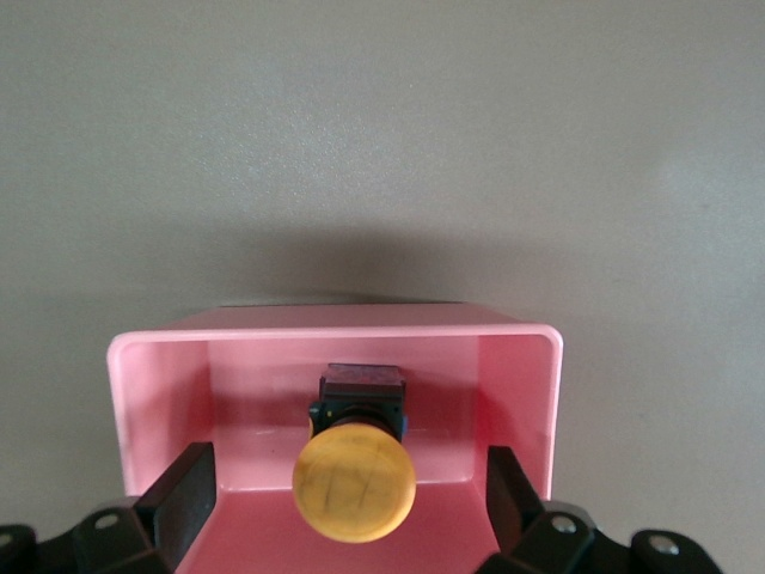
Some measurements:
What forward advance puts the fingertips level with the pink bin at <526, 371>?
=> Roughly 1.4 cm.
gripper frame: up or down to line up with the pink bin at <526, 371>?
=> Up.
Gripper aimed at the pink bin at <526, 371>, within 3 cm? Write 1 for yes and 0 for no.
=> 0
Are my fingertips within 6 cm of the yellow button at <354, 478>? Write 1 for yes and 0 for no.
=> 1
